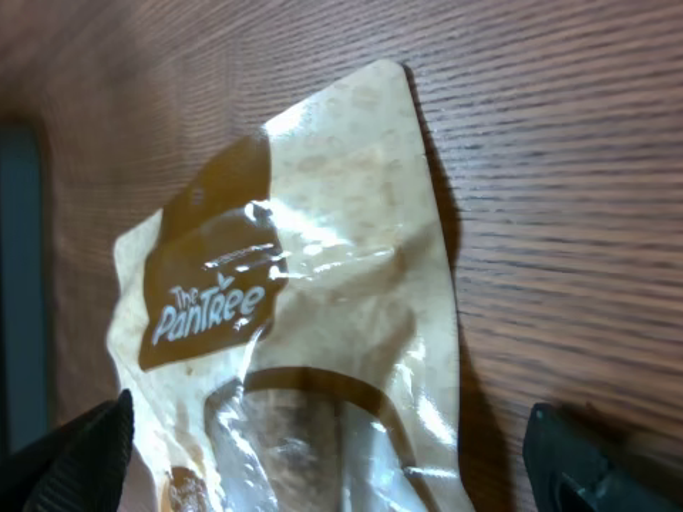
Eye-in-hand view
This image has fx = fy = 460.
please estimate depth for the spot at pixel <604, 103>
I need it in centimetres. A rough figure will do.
9 centimetres
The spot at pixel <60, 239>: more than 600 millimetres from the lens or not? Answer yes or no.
no
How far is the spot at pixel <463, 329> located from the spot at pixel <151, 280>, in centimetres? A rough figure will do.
11 centimetres
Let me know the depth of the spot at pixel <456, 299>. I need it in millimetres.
111 millimetres
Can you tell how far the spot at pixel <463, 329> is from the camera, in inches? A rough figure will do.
4 inches
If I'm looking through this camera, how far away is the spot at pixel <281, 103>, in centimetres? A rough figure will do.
15 centimetres
